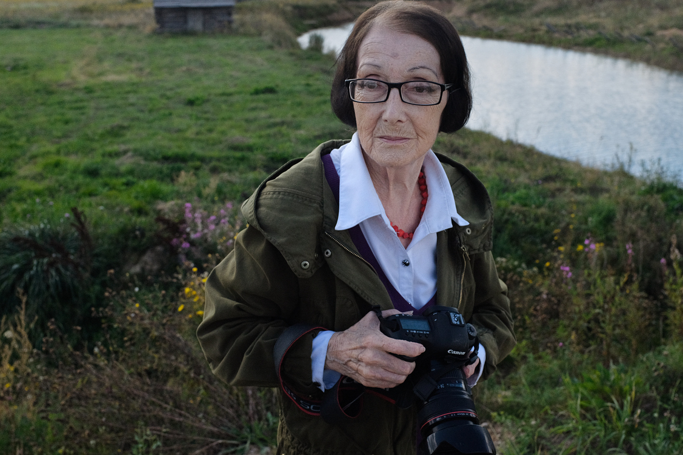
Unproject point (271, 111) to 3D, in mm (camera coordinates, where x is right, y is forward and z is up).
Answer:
(-1434, 12687, 2383)

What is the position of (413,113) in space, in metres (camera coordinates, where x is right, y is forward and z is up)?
(0.19, 1.62, 0.30)

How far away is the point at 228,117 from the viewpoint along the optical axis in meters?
12.3

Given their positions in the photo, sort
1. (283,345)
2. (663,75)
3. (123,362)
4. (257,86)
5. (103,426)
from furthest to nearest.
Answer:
(663,75)
(257,86)
(123,362)
(103,426)
(283,345)

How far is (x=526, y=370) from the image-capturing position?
429cm

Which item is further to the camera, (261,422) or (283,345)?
(261,422)

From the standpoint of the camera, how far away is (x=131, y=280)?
5956mm

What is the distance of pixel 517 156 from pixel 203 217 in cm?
602

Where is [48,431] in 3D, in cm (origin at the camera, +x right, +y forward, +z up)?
(-148, 320, -104)

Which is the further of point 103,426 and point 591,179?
point 591,179

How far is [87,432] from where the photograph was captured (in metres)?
3.23

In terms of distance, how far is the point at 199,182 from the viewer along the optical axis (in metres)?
8.05

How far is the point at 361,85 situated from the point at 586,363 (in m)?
3.24

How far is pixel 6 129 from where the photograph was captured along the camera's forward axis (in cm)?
1132

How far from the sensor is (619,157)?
10.9 metres

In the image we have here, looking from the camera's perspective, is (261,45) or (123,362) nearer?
(123,362)

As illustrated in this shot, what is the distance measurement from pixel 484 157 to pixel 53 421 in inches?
326

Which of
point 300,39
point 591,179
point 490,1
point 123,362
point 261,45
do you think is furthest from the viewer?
point 490,1

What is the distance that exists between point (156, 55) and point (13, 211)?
15586 mm

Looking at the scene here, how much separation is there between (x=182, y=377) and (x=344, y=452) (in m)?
2.58

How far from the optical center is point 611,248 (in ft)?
20.9

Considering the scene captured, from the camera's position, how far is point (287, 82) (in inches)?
625

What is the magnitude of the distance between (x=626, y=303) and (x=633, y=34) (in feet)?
87.4
